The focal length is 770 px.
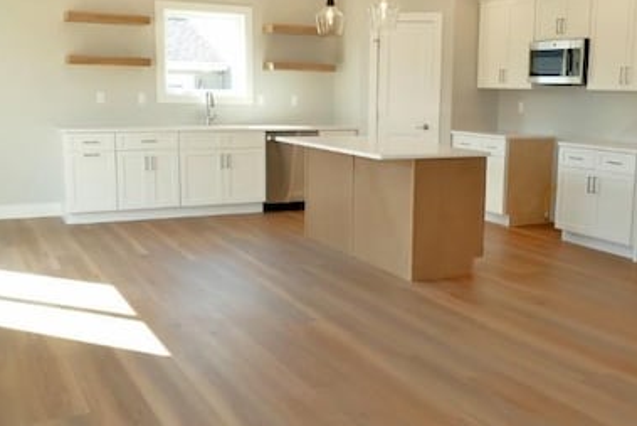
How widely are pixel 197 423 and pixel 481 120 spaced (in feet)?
19.6

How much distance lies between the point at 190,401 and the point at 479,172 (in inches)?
115

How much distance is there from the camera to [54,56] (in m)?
7.81

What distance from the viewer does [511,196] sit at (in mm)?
7442

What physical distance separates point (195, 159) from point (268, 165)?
790 mm

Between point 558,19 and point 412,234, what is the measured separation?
3.09 metres

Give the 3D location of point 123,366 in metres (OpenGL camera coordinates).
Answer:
(-0.95, -0.75, -3.87)

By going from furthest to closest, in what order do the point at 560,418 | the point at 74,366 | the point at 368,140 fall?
the point at 368,140 → the point at 74,366 → the point at 560,418

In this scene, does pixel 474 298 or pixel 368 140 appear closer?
pixel 474 298

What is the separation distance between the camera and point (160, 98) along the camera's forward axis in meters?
8.29

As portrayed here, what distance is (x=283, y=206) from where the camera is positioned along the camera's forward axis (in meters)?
8.61

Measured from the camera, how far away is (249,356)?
3990 millimetres

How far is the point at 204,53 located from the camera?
28.0 ft

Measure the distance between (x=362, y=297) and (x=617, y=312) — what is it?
1.65 m

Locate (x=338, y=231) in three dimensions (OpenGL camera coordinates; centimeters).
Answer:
(17, -15, -639)

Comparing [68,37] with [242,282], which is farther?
[68,37]

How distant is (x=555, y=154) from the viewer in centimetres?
758

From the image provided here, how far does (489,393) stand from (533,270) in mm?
2538

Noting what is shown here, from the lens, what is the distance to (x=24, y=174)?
787 centimetres

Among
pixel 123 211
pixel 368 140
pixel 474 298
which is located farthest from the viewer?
pixel 123 211

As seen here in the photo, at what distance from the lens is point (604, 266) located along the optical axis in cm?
593

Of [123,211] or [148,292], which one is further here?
[123,211]

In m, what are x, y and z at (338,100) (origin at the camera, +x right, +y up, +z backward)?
(0.24, 1.33, -9.04)
